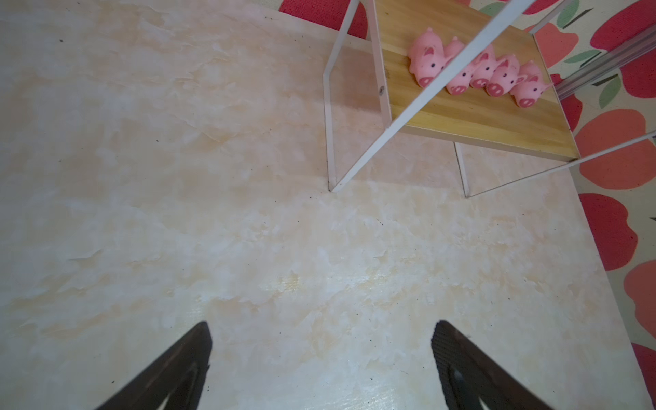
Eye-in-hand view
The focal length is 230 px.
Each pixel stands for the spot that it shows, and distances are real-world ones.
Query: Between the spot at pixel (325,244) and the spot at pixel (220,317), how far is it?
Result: Just about 15.0 centimetres.
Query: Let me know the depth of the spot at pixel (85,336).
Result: Looks like 21.8 centimetres.
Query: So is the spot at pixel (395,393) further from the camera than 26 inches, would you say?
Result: no
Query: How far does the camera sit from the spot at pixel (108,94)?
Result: Around 28.1 centimetres.
